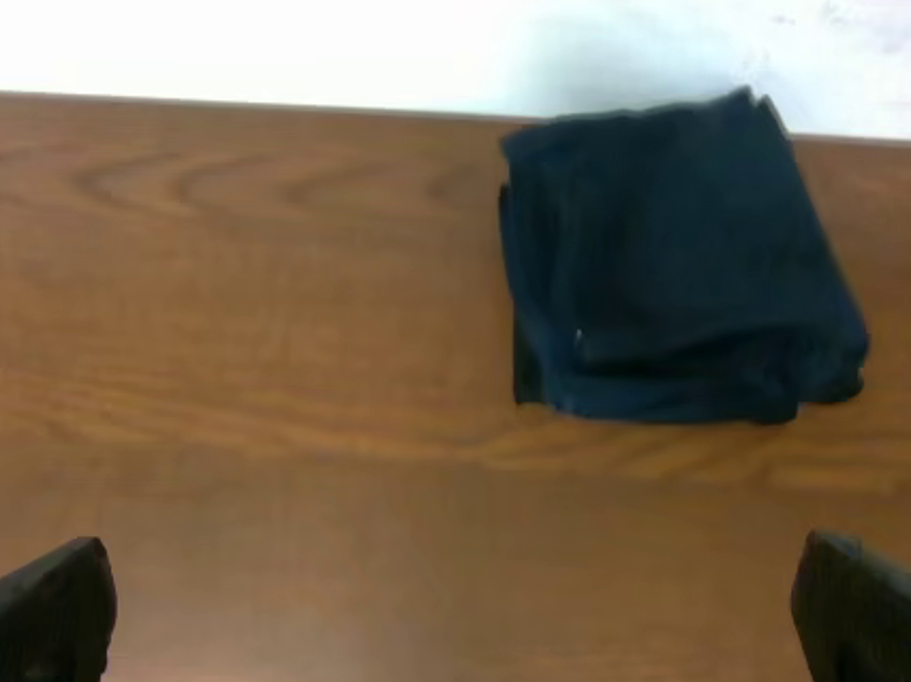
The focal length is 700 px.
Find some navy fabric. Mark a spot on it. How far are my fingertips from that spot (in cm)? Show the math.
Where the fingertips would meet: pixel (445, 594), depth ~ 9.5 cm
Navy fabric: pixel (689, 319), depth ~ 50.4 cm
Ahead = object depth - fingertip depth = 50.4 - 9.5 = 40.9 cm
Right of the fingertips ~ 17.6 cm
Down from the fingertips ~ -4.9 cm
Total distance = sqrt(ahead**2 + right**2 + down**2) = sqrt(40.9**2 + 17.6**2 + (-4.9)**2) = 44.8 cm
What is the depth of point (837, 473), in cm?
54.1
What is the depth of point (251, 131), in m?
0.678
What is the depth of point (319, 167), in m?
0.661
